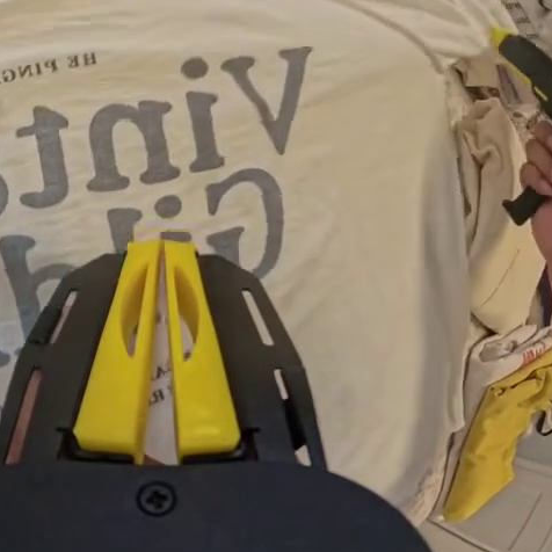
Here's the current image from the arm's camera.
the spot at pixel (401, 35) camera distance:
338 millimetres
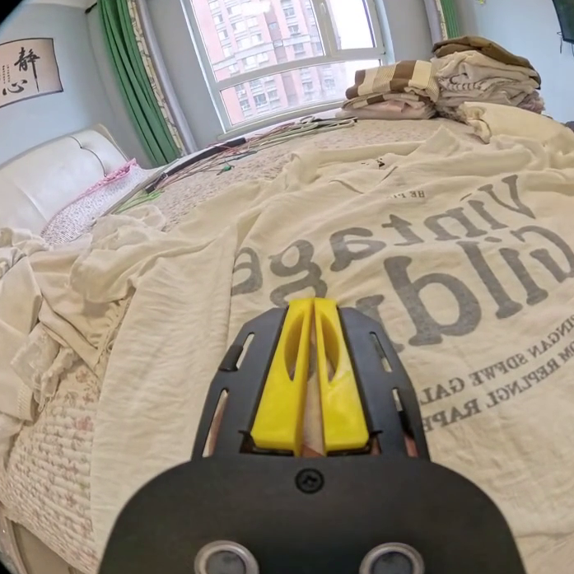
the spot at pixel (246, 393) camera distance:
73 millimetres
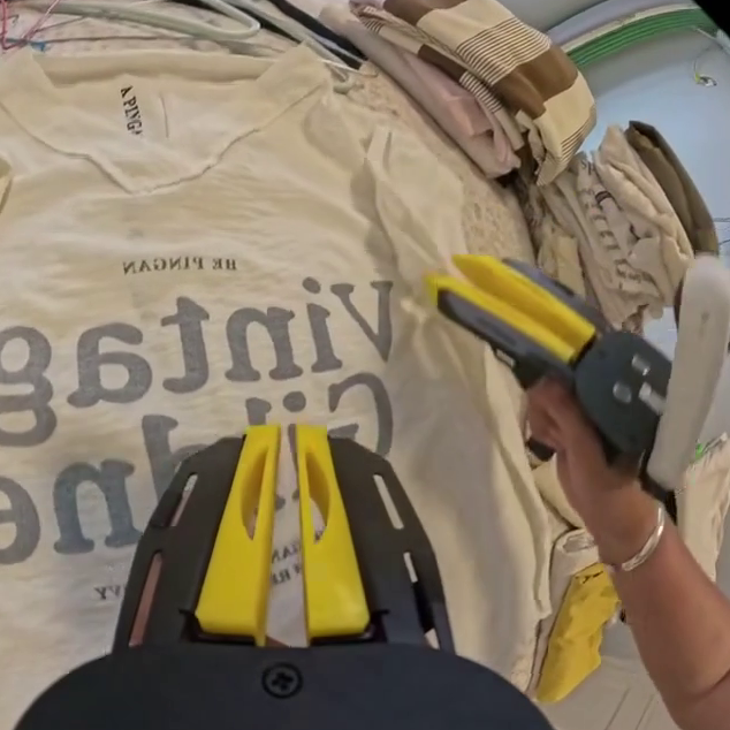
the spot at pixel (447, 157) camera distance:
434 millimetres
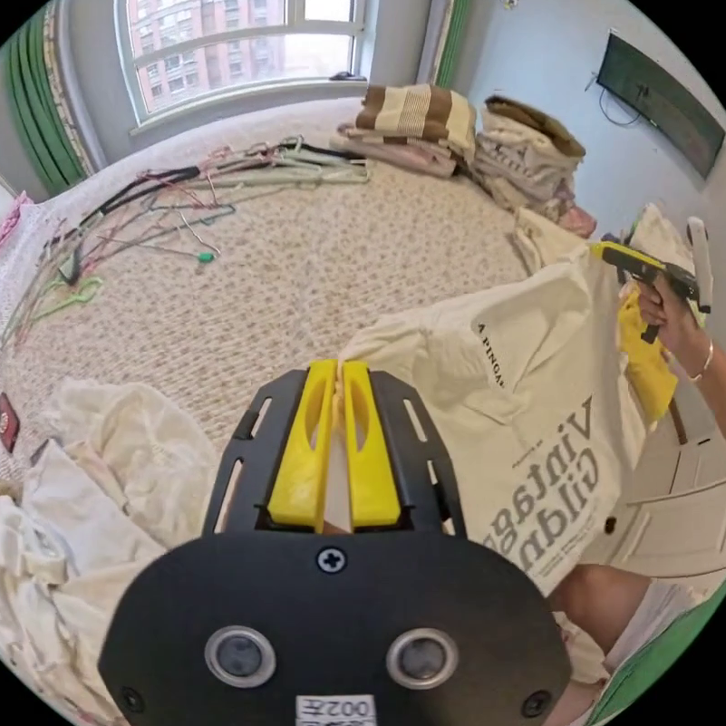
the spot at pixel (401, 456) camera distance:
77 millimetres
